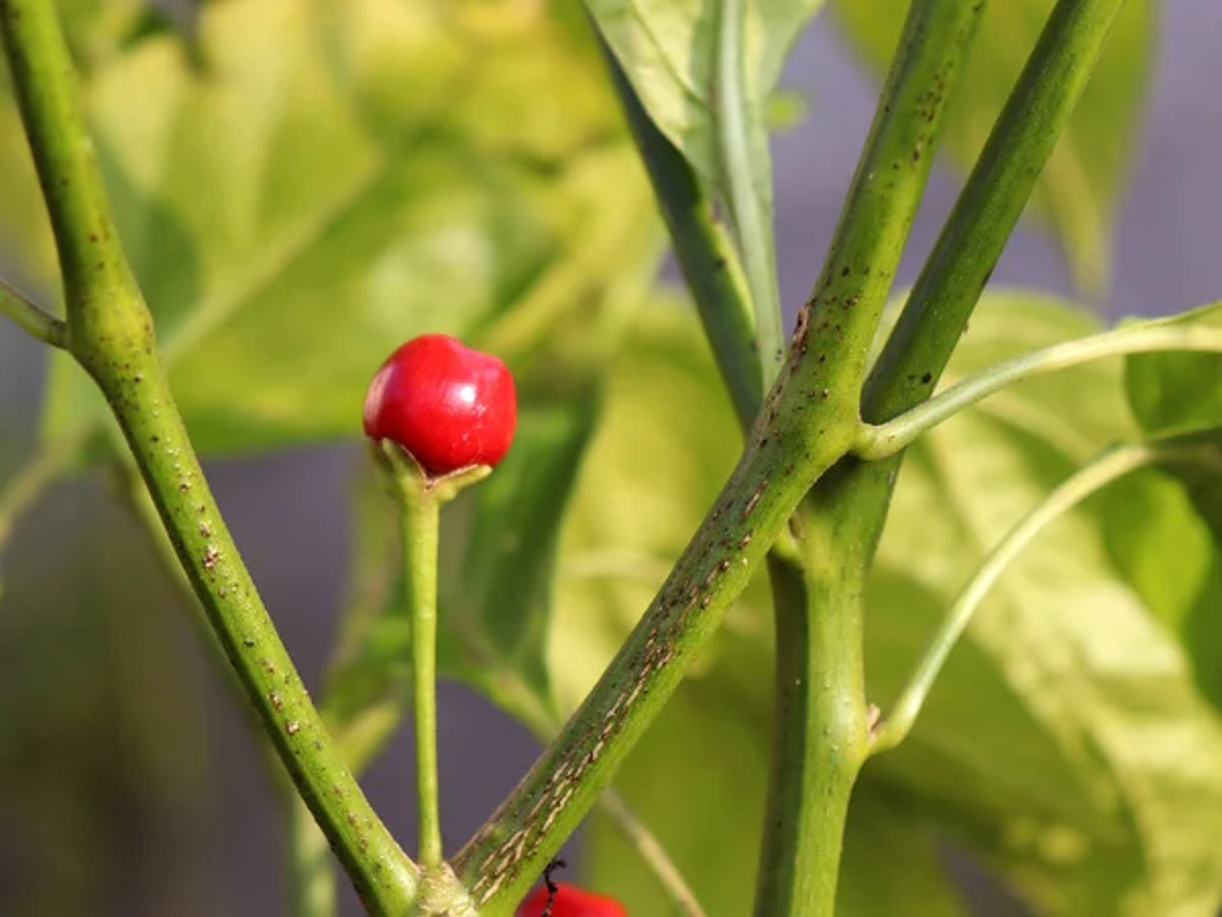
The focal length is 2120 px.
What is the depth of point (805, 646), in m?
0.13
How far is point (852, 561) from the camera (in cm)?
13.1
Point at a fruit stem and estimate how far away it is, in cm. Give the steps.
Location: (424, 638)
Edges: (408, 455), (432, 867)
Apparent size = √((432 − 408)² + (867 − 455)²) = 413 px
Physical size ≈ 2.4 cm
Depth = focal length × physical size ÷ apparent size = 2120 × 2.4 ÷ 413 = 12.3 cm
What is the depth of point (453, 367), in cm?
12.6
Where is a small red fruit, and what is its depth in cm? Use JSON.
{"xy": [442, 404], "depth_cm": 12.6}
